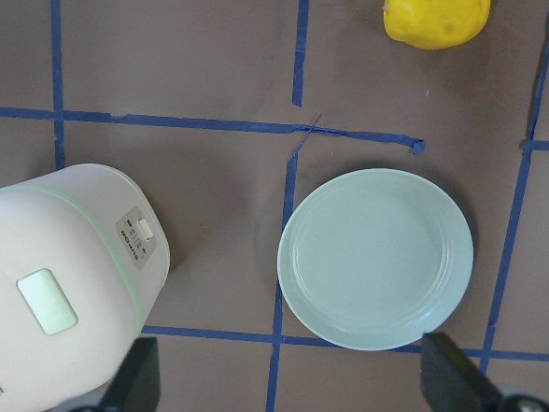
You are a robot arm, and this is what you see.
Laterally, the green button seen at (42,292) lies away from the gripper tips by 15 cm left.
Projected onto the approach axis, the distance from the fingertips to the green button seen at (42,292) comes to 13 cm.
